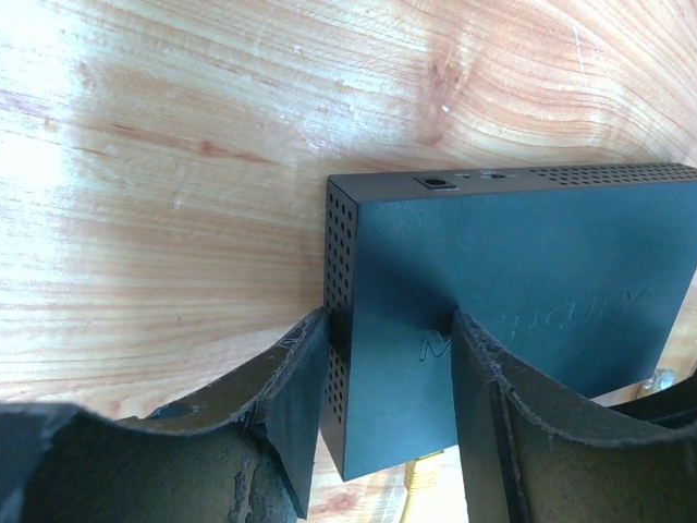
Input: How far does the camera sit from pixel [123, 215], in millimeters? Roughly is fine.
Output: 123 mm.
Input: is pixel [428, 494] behind pixel [267, 206] depth-wise
Output: Yes.
Input: At what distance from the camera does pixel [659, 76] appear, in millimeters? Roughly is fine.
Output: 167 mm.
Input: what depth is pixel [428, 254] at
Report lengths in millimeters. Roughly is fine.
Output: 131 mm.
Input: For this image, is the camera closer to pixel [317, 132] or not, when compared with pixel [251, 352]?
Output: Yes.
